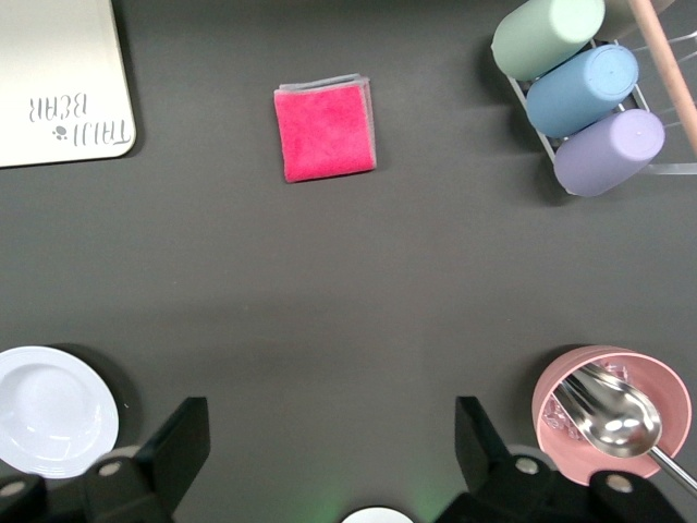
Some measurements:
**Please tell me the depth of pixel 158,131 as seen from the camera.**
Around 567 mm

**Find a plate and give the pixel. It may not be in the frame, in which case answer "not visible".**
53,410

